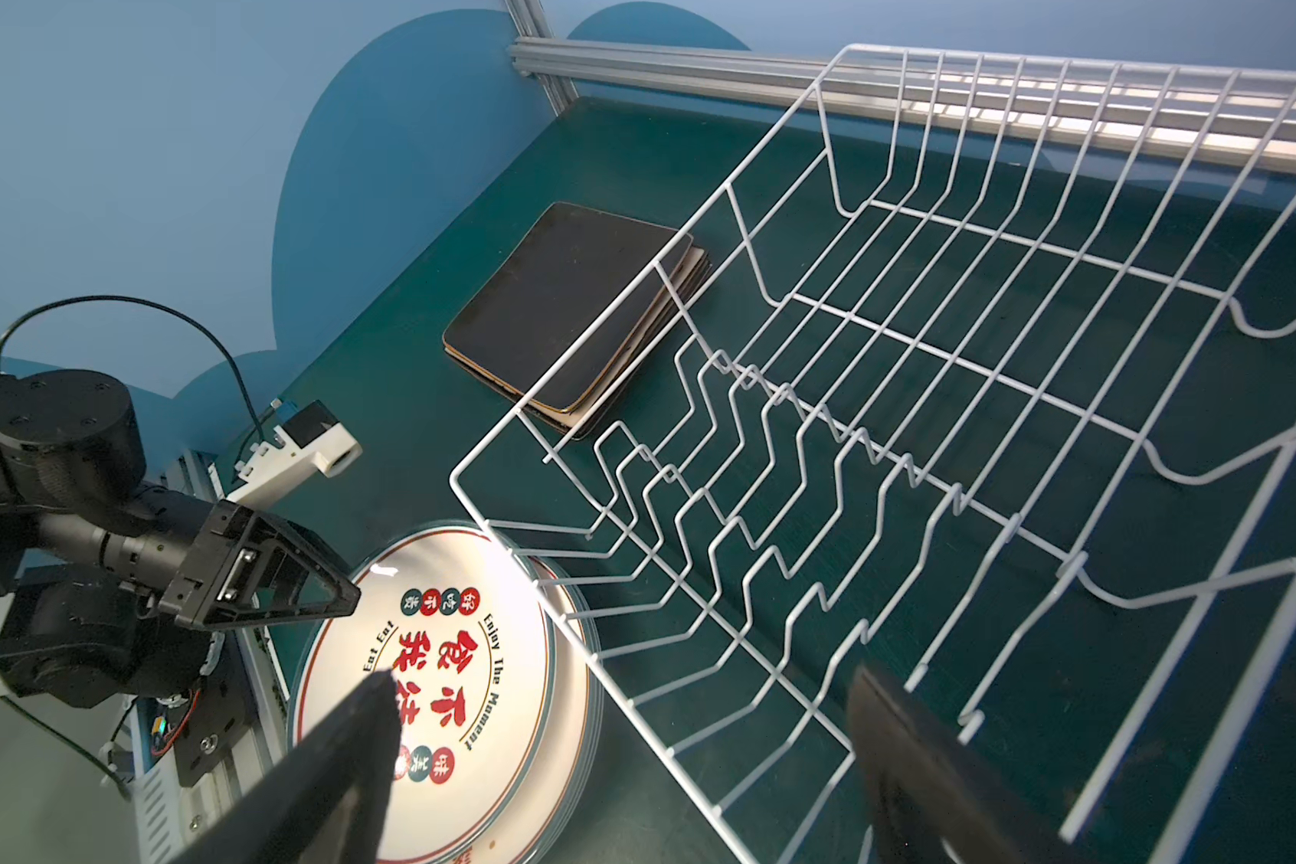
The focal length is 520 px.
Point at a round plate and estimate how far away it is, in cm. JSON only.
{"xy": [447, 623], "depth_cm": 39.3}
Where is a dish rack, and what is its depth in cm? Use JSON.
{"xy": [968, 451], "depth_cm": 32.4}
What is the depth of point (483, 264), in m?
0.67
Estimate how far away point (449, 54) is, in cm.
72.0
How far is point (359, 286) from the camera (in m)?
0.77
